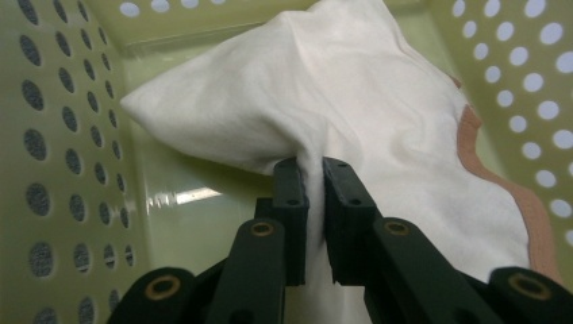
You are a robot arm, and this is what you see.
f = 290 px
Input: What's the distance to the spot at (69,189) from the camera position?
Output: 8.6 cm
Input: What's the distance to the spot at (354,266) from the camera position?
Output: 7.8 cm
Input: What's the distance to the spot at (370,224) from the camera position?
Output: 7.5 cm
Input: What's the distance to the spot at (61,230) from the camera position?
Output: 7.9 cm
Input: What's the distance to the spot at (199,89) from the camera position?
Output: 11.6 cm
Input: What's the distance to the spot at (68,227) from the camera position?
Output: 8.1 cm
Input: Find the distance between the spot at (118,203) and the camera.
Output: 11.4 cm
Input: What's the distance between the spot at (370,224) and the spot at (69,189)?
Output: 8.7 cm
